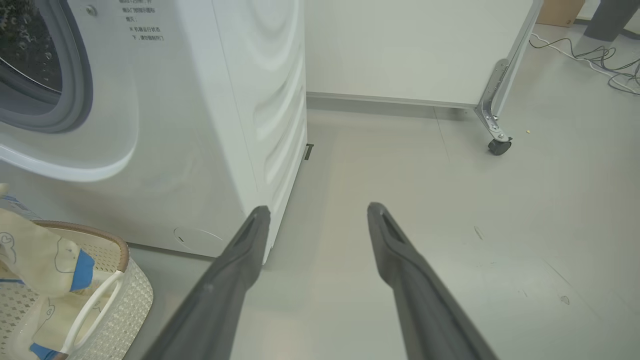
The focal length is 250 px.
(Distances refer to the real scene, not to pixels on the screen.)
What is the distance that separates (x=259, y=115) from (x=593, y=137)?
3.890 ft

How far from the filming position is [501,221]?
1.972 ft

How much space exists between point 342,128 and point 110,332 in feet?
2.549

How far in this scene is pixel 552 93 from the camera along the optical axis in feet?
3.591

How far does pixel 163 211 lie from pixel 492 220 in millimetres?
705

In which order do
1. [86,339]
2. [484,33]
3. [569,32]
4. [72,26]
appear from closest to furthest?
1. [72,26]
2. [86,339]
3. [484,33]
4. [569,32]

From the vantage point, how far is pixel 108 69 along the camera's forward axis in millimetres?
245

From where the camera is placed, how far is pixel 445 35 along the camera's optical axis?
0.727m

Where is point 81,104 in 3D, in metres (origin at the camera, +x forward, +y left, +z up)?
(0.285, 0.287, 0.091)

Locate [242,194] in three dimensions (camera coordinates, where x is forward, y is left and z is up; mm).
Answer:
(340, 107, -20)

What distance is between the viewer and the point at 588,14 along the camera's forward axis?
2.032m

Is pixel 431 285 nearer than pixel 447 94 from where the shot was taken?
Yes

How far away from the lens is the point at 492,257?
1.749 ft

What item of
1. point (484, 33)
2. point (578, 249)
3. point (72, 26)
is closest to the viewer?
point (72, 26)

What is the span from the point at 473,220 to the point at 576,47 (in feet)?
6.541

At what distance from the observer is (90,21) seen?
211 mm

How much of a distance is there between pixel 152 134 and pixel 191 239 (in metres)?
0.245

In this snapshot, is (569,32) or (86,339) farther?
(569,32)

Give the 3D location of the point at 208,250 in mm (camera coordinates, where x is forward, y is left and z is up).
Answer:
(479, 217, -137)

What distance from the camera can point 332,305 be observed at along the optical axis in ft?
1.530

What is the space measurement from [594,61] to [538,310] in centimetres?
182.2

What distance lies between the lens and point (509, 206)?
63.3 cm

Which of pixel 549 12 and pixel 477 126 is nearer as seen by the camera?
pixel 477 126
